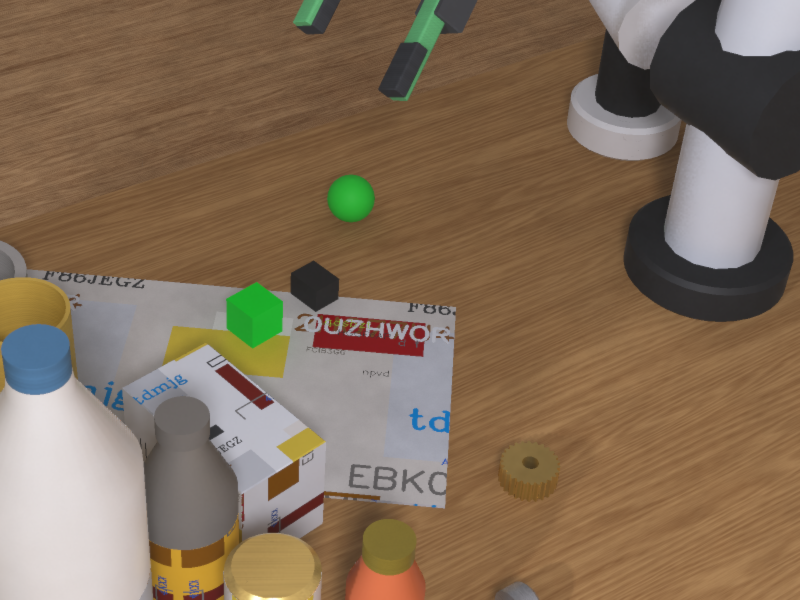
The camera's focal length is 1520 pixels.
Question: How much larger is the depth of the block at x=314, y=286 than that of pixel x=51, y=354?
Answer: 19.5in

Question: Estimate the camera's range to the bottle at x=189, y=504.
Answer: 32.8in

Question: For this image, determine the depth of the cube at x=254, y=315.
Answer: 44.3in

